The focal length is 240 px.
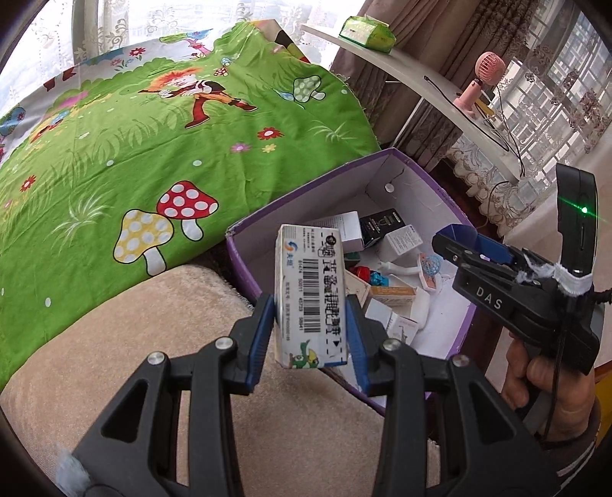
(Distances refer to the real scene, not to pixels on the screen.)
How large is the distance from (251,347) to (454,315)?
0.29 m

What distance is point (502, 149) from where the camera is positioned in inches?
14.76

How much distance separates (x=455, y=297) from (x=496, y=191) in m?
1.39

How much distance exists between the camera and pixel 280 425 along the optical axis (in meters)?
0.09

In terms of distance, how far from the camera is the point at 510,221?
1.18 meters

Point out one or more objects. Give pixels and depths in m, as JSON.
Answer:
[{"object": "white carton", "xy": [310, 294], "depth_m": 0.110}]

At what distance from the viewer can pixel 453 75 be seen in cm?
91.5

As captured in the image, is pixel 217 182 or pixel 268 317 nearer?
pixel 268 317

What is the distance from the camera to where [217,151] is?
0.819 feet

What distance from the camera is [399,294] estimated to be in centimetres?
30.5

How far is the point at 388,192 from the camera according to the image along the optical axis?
40.2 cm

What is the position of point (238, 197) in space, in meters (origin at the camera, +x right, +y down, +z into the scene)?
(-0.071, -0.040, 0.226)

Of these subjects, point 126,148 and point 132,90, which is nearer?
point 126,148

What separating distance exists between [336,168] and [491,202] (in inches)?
60.55

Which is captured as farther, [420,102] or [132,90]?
[420,102]

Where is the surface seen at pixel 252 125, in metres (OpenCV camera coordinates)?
(-0.079, -0.156, 0.293)

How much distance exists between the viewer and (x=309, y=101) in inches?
13.77

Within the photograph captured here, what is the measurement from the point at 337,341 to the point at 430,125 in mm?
1523
